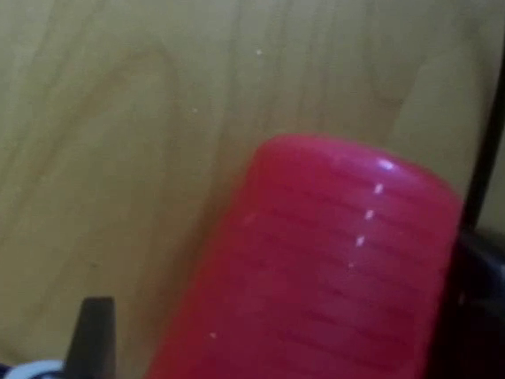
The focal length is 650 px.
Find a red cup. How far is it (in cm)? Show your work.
Pixel: (290, 362)
Edges: (203, 257), (426, 360)
Span in pixels = √((426 - 203)² + (360 - 257)²) = 246 px
Real span ≈ 6.3 cm
Depth = focal length × real span / span in pixels = 650 × 6.3 / 246 = 16.6 cm
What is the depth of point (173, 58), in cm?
20.3
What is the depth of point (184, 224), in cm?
21.4
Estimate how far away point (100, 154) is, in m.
0.208
